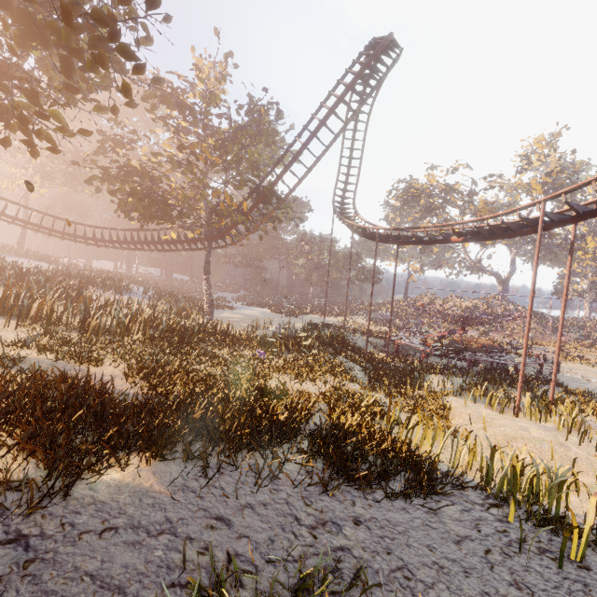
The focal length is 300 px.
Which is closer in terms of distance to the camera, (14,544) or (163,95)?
(14,544)

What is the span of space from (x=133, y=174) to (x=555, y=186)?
68.2m

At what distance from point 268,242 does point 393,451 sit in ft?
230

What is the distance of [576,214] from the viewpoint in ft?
40.2

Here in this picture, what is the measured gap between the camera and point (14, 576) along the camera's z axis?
8.57ft

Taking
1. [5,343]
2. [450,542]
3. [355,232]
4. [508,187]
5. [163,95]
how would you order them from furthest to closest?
1. [508,187]
2. [355,232]
3. [163,95]
4. [5,343]
5. [450,542]

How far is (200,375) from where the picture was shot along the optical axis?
9.32 meters

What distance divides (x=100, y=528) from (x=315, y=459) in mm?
3248

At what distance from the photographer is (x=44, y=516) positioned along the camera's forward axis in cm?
327

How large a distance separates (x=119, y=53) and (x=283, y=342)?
15252mm

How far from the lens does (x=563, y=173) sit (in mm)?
50156

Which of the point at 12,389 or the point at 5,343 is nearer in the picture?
the point at 12,389

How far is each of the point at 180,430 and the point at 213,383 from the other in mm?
3164

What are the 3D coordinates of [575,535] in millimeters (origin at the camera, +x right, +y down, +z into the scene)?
(4068, 3492, 4391)

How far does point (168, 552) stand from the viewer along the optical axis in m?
3.17

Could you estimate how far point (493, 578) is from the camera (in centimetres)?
375

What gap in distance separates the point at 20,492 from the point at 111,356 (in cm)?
684

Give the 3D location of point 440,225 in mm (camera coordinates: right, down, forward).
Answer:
(8586, -4419, 18016)

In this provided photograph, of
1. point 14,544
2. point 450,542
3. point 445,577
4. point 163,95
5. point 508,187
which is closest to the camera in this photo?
point 14,544

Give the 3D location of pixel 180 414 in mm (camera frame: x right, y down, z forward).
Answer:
(-2377, 2339, 6012)

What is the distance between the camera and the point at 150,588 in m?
2.77

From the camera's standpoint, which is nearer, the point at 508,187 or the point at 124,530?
the point at 124,530

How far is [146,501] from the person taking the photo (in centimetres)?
382
